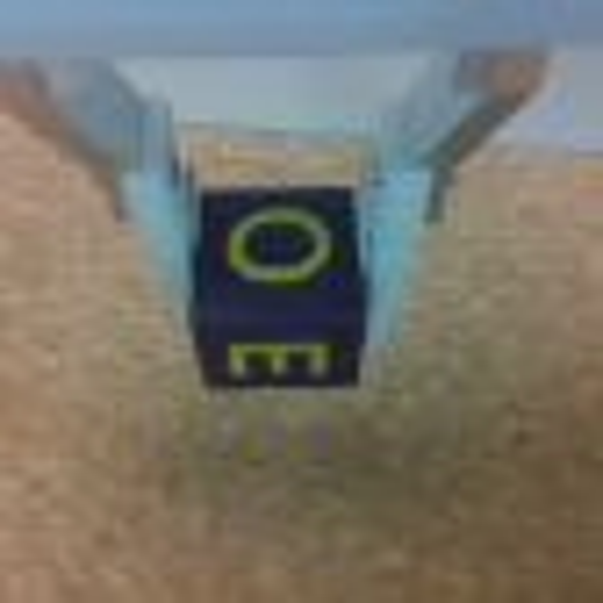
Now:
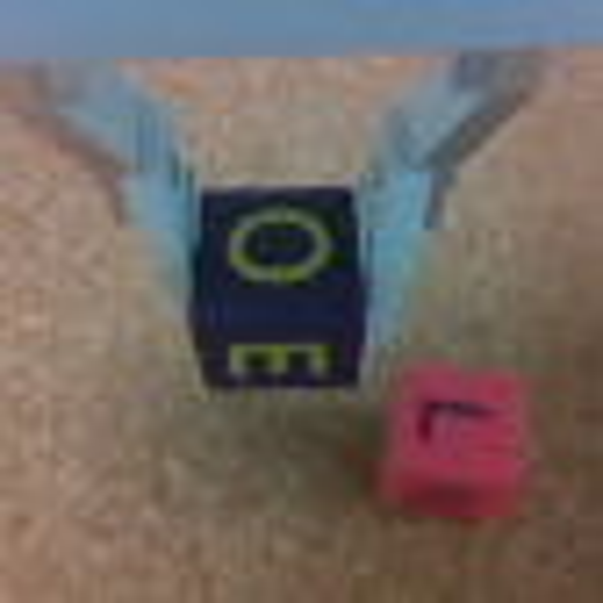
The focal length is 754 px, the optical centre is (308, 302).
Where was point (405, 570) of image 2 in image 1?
out of view
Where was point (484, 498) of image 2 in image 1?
out of view
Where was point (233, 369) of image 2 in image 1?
moved
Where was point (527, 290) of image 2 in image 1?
out of view
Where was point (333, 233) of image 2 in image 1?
moved
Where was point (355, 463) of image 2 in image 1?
out of view
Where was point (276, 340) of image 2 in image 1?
moved
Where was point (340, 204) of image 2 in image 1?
moved
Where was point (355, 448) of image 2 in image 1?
out of view
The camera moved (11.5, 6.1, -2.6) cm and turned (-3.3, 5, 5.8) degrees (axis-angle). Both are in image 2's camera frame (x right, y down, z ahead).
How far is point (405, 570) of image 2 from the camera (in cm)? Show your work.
Match in image 1: out of view, so can't triangulate
Depth by eye ≈ 22.9 cm
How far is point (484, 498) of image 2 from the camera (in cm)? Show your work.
Match in image 1: out of view, so can't triangulate
Depth by eye ≈ 22.0 cm
